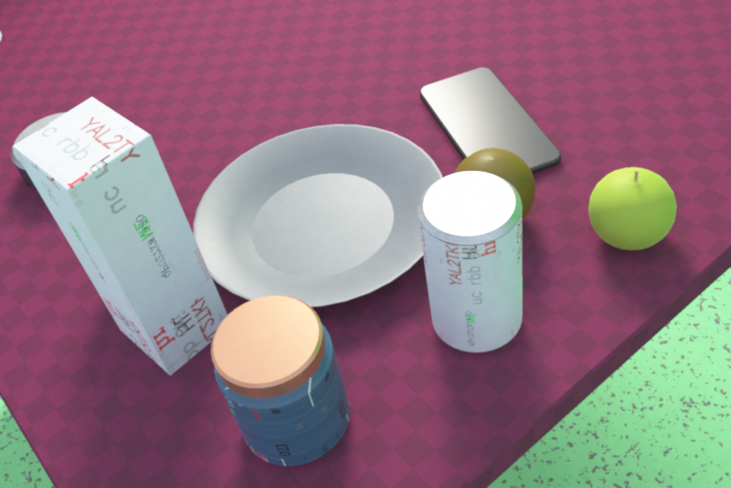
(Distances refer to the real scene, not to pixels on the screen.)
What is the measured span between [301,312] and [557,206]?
26.8 cm

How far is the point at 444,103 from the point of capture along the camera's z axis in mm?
776

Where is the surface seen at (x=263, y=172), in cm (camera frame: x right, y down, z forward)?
(-9.2, -6.4, 73.8)

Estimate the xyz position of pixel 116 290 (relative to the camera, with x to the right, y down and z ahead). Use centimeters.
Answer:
(-17.0, 3.2, 56.0)

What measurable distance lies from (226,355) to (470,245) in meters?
0.163

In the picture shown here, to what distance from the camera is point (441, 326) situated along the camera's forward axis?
1.914ft

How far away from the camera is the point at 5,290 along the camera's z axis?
27.56 inches

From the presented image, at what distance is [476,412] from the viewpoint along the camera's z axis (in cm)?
55.7

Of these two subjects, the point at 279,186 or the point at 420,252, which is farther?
the point at 279,186

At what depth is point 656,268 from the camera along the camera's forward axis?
618 millimetres

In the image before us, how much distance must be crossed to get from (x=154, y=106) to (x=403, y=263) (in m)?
0.370

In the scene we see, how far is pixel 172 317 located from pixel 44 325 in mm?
147

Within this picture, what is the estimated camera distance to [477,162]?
0.631 m

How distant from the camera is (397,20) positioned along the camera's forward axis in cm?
90.0

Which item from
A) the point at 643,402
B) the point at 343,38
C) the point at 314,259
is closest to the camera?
the point at 314,259

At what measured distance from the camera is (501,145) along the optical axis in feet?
2.378

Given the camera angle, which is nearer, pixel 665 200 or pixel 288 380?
pixel 288 380
